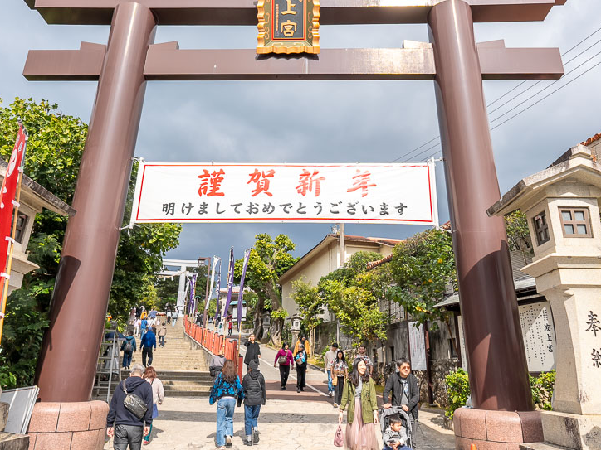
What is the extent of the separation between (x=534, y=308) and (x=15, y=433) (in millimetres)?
11733

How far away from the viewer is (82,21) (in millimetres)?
9281

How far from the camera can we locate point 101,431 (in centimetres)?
746

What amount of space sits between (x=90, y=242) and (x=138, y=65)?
3.27m

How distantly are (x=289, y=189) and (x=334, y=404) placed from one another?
337 inches

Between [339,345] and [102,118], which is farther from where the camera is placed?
[339,345]

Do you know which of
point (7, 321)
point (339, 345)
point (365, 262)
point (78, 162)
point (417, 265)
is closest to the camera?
point (7, 321)

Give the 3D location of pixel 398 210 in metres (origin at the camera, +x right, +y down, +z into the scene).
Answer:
(1.70, -0.27, 8.45)

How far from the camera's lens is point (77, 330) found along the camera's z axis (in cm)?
743

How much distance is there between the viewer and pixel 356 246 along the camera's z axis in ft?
98.5

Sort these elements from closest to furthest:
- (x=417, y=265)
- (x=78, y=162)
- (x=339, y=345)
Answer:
(x=78, y=162) < (x=417, y=265) < (x=339, y=345)

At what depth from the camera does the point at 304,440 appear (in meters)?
9.67

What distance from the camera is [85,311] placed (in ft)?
24.6

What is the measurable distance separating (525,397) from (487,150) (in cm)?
375

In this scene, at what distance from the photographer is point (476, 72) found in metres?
8.20

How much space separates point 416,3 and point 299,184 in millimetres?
4055

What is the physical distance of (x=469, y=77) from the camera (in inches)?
319

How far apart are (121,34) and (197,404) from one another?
33.1 feet

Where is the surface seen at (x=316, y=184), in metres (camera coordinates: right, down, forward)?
(0.29, -0.74, 8.60)

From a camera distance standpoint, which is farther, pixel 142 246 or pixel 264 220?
pixel 142 246

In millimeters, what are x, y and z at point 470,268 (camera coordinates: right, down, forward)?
(2610, 644, 7518)

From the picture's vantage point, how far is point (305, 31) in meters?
8.71

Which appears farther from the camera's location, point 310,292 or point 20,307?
point 310,292
